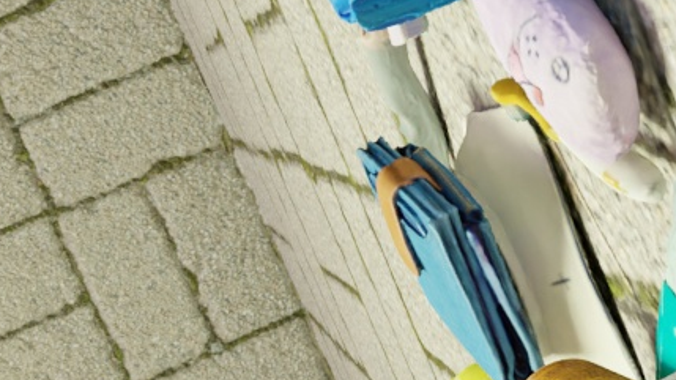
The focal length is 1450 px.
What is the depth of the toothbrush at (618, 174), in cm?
57.1
